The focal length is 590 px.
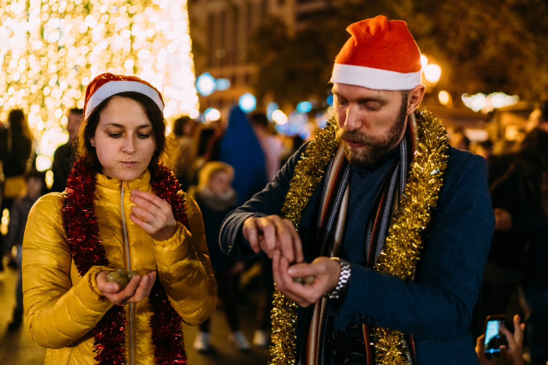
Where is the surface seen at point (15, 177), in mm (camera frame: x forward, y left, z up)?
(8195, 3594, 67)

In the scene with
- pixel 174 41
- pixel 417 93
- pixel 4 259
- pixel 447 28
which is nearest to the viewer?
pixel 417 93

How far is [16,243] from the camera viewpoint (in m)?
6.65

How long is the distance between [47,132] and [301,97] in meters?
29.6

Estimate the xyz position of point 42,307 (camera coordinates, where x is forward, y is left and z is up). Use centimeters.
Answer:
(220, 86, -47)

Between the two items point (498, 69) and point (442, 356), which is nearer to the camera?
point (442, 356)

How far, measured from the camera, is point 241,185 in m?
7.64

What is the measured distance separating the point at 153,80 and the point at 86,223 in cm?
396

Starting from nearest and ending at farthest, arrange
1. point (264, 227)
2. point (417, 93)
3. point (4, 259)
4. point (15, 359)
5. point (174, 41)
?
point (264, 227) → point (417, 93) → point (15, 359) → point (174, 41) → point (4, 259)

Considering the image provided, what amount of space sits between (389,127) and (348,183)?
0.29 meters

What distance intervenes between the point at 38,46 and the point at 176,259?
10.8 feet

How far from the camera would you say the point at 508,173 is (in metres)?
4.71

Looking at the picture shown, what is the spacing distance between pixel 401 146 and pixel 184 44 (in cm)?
477

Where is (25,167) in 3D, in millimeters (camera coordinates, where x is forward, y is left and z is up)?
(8109, 3423, 214)

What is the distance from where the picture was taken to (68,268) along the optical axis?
239 cm

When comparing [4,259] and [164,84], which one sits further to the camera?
[4,259]

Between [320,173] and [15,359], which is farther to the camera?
[15,359]

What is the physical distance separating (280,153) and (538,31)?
989 centimetres

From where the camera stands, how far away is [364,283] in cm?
162

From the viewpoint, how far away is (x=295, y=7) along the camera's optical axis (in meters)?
67.2

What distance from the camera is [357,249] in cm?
210

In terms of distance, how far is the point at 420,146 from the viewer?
6.75 feet

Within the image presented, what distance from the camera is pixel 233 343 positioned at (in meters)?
6.23
